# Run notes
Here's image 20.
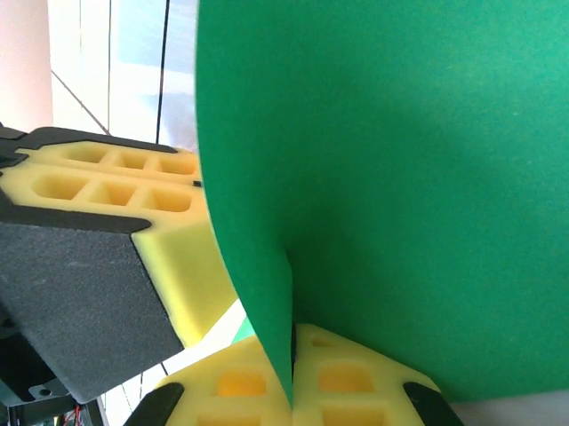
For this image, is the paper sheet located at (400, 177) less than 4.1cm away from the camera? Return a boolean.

False

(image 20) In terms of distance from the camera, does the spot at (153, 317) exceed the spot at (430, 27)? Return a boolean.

True

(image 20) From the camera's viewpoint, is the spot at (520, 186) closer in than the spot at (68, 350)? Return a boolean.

True

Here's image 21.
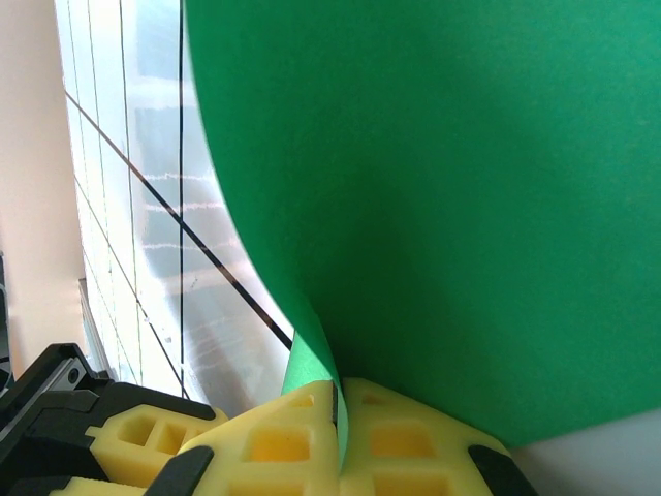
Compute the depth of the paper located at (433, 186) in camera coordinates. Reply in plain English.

Its depth is about 6.8cm.

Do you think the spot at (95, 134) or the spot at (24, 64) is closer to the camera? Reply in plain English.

Closer: the spot at (95, 134)

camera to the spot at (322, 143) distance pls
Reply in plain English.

I'd estimate 8.1cm.

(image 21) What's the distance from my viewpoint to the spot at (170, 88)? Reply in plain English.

Estimated at 17.3cm.

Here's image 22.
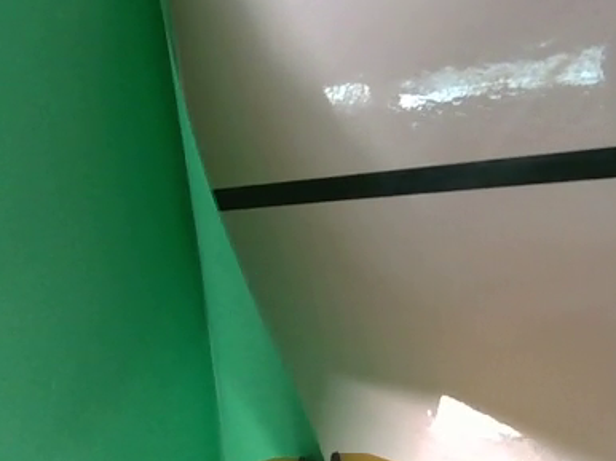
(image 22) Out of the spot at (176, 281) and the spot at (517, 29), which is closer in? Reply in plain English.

Looks like the spot at (517, 29).

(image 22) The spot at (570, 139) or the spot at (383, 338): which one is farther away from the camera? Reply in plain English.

My answer is the spot at (383, 338).

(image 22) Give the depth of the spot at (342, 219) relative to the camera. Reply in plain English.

10.2cm, roughly.

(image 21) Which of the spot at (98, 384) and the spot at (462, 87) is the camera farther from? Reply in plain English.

The spot at (98, 384), I'd say.

